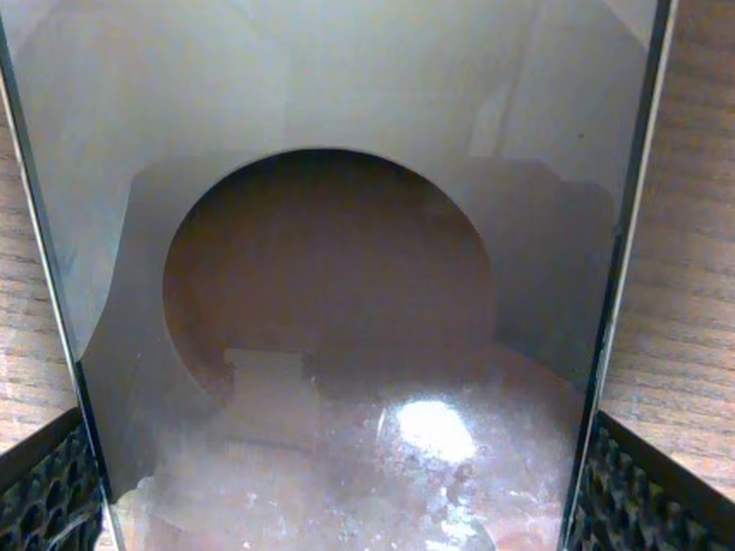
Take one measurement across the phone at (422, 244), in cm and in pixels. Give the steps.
True size ≈ 8.2 cm
Opposite edges: (40, 244), (629, 244)
Size in the image = 629 − 40 = 589 px
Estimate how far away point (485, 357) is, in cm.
8.1
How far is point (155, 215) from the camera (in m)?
0.074
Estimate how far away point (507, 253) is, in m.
0.075
